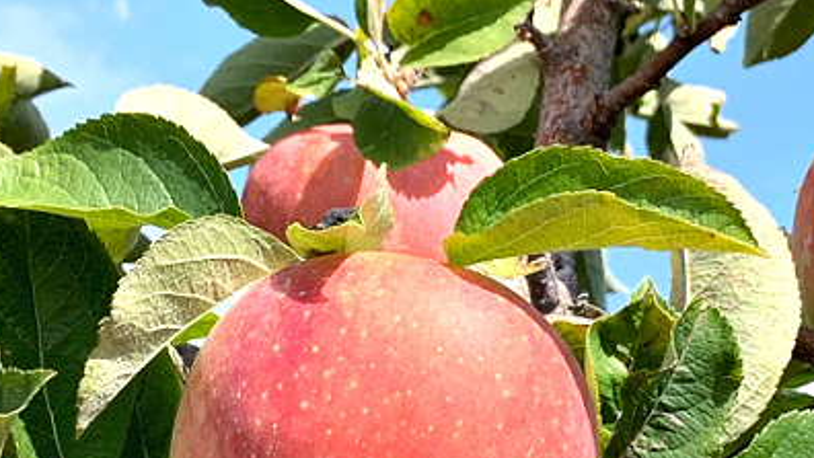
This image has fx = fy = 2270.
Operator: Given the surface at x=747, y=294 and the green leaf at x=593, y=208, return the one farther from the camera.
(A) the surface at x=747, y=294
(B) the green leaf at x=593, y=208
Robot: A
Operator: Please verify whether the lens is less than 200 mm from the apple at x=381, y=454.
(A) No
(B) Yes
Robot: A
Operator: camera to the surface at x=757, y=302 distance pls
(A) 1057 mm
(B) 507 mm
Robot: B
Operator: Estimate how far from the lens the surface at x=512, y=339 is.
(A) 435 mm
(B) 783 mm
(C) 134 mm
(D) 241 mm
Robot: A
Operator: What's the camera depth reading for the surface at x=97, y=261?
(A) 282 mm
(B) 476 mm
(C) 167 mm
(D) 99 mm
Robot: B
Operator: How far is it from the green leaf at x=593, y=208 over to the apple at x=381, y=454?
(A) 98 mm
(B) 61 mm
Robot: B
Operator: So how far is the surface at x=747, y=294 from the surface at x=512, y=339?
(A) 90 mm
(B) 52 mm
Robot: A
